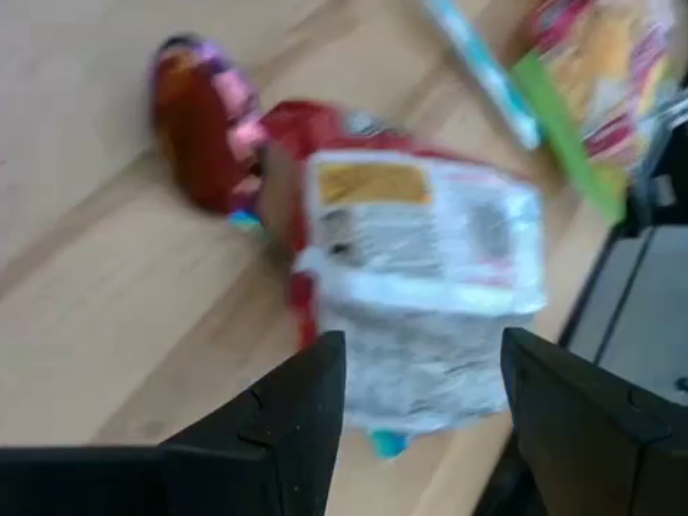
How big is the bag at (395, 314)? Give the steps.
Physical size ≈ 9.4 cm
Edges: (388, 428), (408, 135)
Apparent size = √((408 - 388)² + (428 - 135)²) = 294 px
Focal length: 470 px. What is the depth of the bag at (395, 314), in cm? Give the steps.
Distance = focal length × physical size / apparent size = 470 × 9.4 / 294 = 15.0 cm
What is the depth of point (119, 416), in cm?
13.1
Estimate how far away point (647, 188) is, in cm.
36.0
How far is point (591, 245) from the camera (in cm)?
31.6
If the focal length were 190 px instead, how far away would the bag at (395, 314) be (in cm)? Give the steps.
Distance = focal length × physical size / apparent size = 190 × 9.4 / 294 = 6.1 cm
